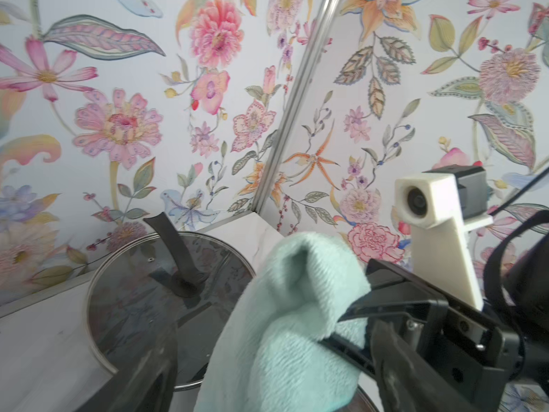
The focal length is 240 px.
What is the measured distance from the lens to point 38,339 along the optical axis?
1.277 feet

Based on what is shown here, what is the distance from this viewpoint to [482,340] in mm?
134

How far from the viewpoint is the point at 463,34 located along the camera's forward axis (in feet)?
1.662

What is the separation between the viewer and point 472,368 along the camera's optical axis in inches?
5.19

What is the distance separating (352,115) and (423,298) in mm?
627

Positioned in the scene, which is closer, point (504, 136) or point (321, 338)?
point (321, 338)

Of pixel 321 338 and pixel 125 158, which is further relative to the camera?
pixel 125 158

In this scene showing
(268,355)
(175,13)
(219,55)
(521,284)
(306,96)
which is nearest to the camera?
(268,355)

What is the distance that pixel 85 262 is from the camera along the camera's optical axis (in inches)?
20.25

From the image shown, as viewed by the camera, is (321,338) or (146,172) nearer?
(321,338)

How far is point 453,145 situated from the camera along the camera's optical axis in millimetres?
557

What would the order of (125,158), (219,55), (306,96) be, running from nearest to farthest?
(125,158), (219,55), (306,96)

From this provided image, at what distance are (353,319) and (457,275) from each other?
3.03 inches

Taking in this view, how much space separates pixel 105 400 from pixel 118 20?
0.456 meters

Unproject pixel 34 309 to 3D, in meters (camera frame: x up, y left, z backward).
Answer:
(-0.170, 0.420, -0.420)

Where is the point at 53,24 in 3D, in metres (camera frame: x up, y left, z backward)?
(0.218, 0.283, -0.301)

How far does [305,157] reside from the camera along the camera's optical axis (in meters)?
0.796

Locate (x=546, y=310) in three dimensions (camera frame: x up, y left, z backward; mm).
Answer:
(-65, -179, -155)

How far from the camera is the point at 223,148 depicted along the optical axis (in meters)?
0.662

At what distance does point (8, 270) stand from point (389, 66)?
2.919 ft

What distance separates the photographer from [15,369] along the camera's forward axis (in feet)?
1.161

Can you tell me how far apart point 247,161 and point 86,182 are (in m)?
0.435

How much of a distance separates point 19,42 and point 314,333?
1.469 feet
